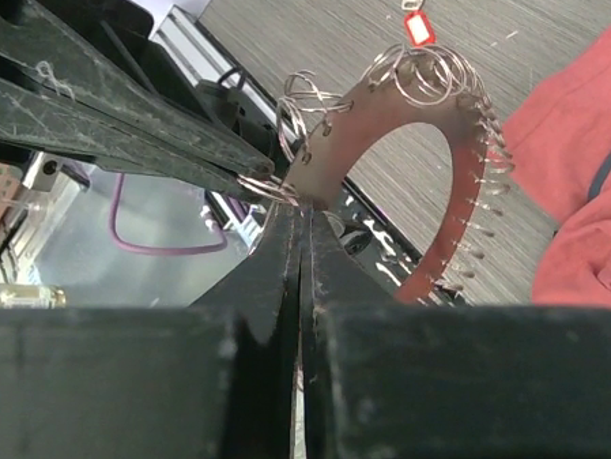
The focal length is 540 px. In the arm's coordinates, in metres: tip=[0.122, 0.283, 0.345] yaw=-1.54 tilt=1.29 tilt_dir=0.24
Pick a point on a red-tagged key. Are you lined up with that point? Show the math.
Red-tagged key: at (418, 27)
Spot straight below the gripper: (560, 300)
Gap right in the picture ≈ -0.090 m
Gap up in the picture ≈ 0.268 m
Picture right, in the arm's axes = (cos(yaw), sin(yaw)) = (cos(-1.54), sin(-1.54)) = (0.031, -1.000)
Picture up, in the arm's axes = (-sin(yaw), cos(yaw)) = (1.000, 0.031)
Move = gap right × picture right + gap up × picture up = -0.090 × (0.031, -1.000) + 0.268 × (1.000, 0.031) = (0.265, 0.098) m
New position = tip + move = (0.122, 0.283) + (0.265, 0.098) = (0.387, 0.381) m
Length of the move = √(0.265² + 0.098²) = 0.283 m
Lined up (within 0.02 m)? 0.283 ≥ 0.02, so no
